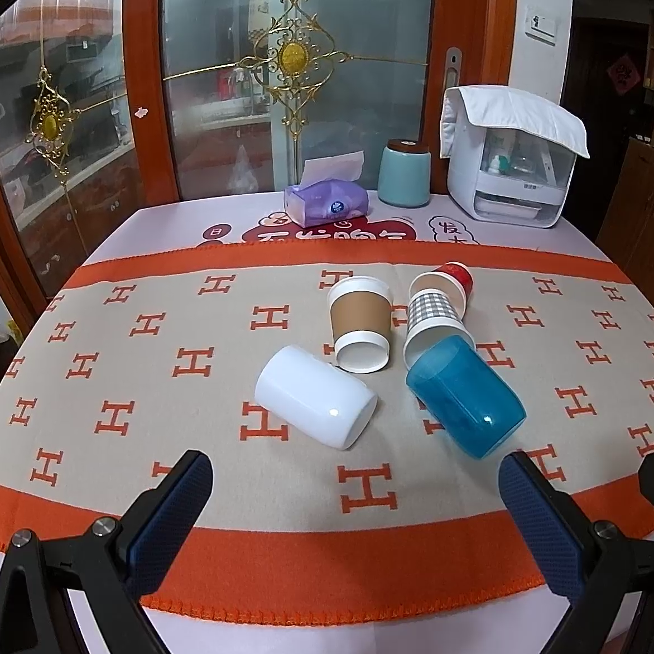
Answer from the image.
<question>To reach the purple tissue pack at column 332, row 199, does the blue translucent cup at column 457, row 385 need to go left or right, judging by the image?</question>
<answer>Left.</answer>
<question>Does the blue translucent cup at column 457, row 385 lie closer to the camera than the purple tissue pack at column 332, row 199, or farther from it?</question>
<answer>Closer.</answer>
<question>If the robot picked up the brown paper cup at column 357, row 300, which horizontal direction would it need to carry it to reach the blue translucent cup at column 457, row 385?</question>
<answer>Right.</answer>
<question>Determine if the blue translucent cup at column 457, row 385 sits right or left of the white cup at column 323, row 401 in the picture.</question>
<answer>Right.</answer>
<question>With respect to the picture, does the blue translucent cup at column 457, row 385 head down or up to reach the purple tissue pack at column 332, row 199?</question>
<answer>Up.</answer>
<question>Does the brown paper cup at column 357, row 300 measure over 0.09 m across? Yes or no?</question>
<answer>No.</answer>
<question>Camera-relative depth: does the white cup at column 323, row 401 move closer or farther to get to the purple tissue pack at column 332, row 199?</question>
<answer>Farther.</answer>
